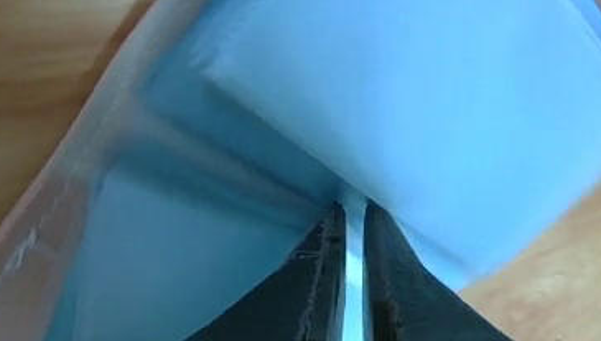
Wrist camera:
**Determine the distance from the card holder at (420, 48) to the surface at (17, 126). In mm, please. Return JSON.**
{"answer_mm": 71}

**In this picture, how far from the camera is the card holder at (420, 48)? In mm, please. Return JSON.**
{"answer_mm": 132}

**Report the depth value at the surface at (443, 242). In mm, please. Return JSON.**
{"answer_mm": 157}

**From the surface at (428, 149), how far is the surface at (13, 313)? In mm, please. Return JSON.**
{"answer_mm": 82}

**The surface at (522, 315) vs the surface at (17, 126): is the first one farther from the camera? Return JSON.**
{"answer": true}

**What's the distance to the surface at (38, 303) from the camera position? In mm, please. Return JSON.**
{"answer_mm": 126}

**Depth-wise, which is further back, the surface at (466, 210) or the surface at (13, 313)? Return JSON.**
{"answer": "surface at (466, 210)"}

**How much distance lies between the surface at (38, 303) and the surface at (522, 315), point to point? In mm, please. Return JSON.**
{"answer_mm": 135}

